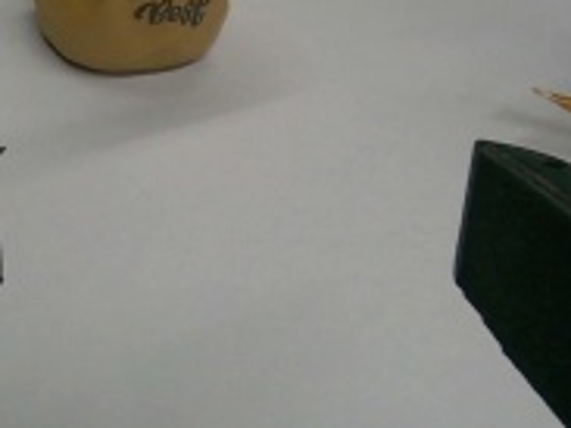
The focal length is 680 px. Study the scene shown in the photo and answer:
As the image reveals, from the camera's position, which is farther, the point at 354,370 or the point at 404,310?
the point at 404,310

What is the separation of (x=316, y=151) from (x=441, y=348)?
9.3 cm

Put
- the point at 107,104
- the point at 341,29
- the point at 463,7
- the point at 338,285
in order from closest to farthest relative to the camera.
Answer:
the point at 338,285 → the point at 107,104 → the point at 341,29 → the point at 463,7

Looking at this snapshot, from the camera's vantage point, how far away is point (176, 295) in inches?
8.27

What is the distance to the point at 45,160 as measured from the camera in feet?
0.75

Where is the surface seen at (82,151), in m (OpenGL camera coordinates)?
(-0.074, 0.022, -0.238)

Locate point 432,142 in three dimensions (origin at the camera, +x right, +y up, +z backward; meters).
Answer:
(0.065, 0.033, -0.323)

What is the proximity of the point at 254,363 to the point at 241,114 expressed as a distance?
121mm

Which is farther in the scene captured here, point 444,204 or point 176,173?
point 444,204

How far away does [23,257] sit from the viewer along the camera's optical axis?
0.647 feet

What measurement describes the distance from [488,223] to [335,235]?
15.9 cm

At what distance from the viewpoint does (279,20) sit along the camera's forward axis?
1.173ft

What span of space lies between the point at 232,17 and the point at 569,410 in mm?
293

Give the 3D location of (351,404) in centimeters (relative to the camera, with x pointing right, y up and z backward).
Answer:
(1.7, -5.4, -20.7)

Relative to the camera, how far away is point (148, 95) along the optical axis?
0.28 metres

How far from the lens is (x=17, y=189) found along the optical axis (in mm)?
214

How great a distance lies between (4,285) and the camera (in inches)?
7.44

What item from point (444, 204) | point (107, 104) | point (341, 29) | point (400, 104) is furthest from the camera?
point (341, 29)

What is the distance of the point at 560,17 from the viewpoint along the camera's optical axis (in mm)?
483

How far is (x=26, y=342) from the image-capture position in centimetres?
18.0

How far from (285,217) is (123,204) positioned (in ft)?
0.20

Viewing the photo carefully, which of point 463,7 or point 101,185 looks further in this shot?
point 463,7

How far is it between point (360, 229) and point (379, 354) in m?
0.05
